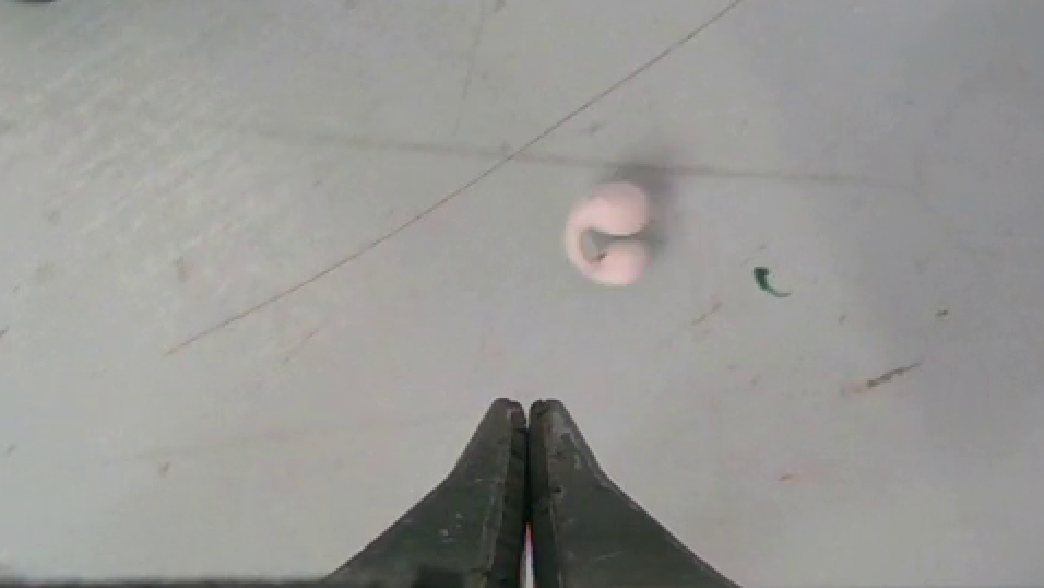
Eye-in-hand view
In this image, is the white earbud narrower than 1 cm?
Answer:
Nope
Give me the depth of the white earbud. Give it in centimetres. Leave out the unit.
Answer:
25.2
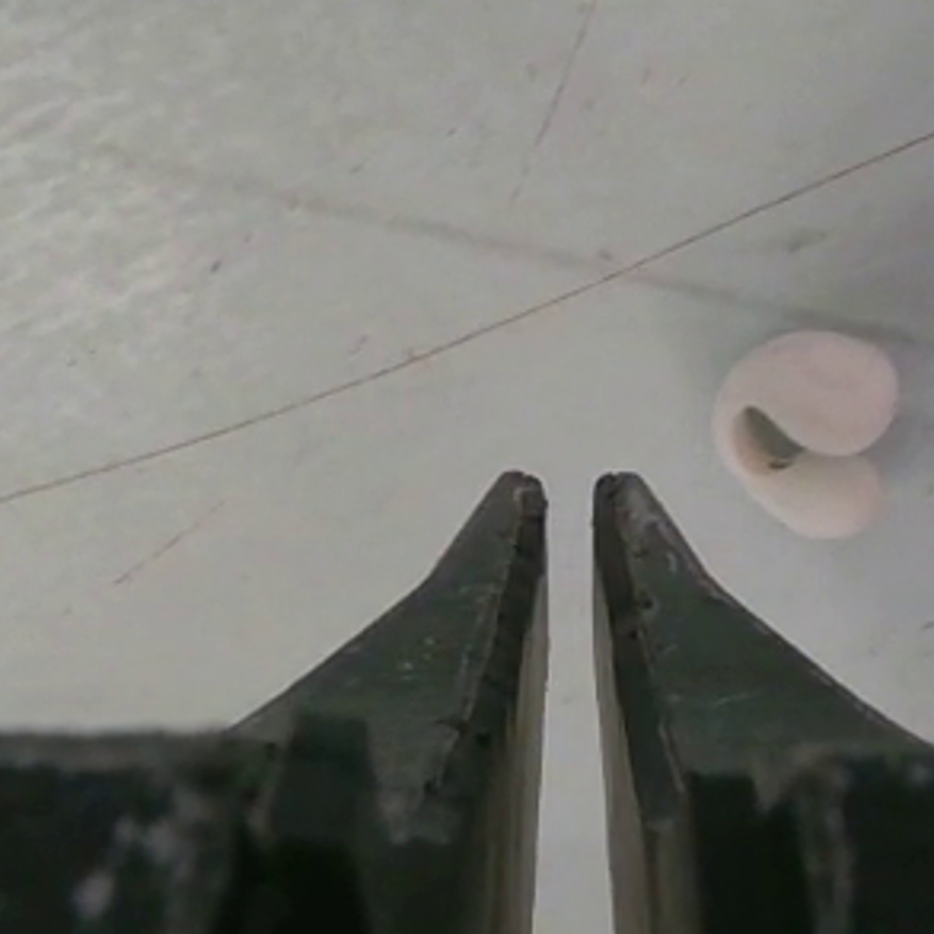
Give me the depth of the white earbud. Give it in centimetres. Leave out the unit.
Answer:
17.9
